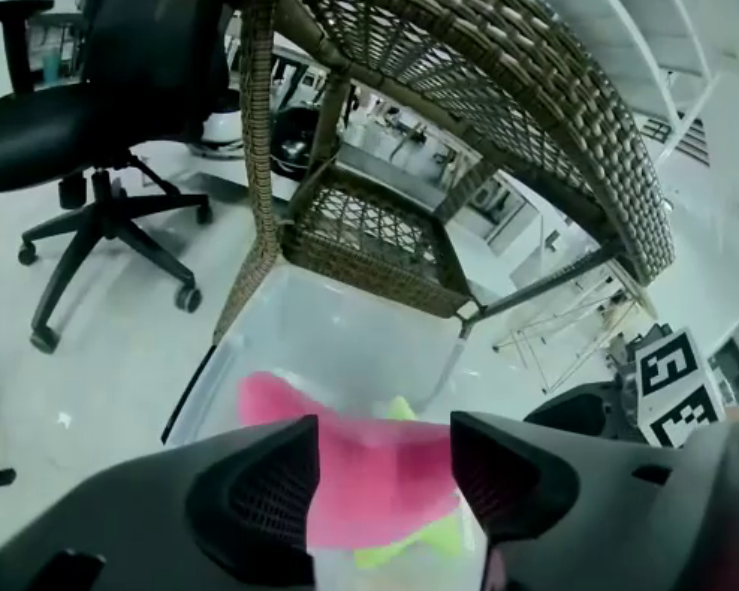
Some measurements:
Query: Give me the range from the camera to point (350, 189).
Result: 567 millimetres
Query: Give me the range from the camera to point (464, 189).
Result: 595 millimetres
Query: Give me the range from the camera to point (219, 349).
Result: 244 millimetres
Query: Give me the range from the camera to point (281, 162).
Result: 723 millimetres
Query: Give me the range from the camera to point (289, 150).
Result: 721 millimetres
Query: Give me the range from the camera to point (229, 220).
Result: 750 millimetres
